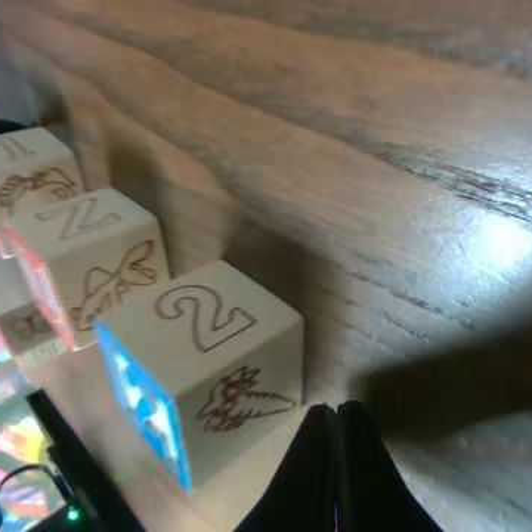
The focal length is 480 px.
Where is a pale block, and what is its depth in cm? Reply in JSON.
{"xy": [204, 342], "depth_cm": 8.8}
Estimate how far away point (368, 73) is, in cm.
6.1
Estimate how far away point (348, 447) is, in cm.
7.5
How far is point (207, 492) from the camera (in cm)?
20.8
